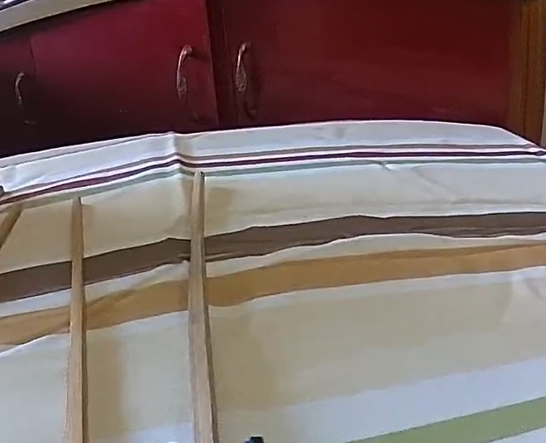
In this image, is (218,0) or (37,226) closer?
(37,226)

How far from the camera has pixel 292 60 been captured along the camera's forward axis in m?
0.635

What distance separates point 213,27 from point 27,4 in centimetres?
35.2

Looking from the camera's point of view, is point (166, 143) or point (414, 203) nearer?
point (414, 203)

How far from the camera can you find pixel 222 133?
1.483 ft

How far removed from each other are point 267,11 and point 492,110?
29.8 cm

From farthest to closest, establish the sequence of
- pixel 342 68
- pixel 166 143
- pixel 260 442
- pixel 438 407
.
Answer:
pixel 342 68
pixel 166 143
pixel 438 407
pixel 260 442

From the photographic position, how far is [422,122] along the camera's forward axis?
48.2 cm

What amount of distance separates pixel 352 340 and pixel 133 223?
149 millimetres

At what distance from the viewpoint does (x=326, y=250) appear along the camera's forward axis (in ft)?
0.768

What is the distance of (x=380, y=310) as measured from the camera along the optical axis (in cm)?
19.0

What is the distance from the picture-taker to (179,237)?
0.825ft

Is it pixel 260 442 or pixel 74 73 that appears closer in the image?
pixel 260 442

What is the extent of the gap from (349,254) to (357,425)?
0.106 m

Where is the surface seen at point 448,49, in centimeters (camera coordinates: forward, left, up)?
(55.6, -20.9, 21.2)

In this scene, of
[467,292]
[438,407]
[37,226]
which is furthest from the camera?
[37,226]

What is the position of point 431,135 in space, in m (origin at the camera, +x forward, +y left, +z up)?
(0.445, -0.144, 0.083)

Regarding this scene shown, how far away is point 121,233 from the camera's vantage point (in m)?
0.261

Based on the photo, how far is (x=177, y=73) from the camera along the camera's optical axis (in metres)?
0.660

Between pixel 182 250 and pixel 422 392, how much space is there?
5.20 inches

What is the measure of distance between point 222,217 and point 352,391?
0.473 feet

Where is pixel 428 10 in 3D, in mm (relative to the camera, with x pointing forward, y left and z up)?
(540, -183, 253)

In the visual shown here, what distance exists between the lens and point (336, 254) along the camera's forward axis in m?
0.230
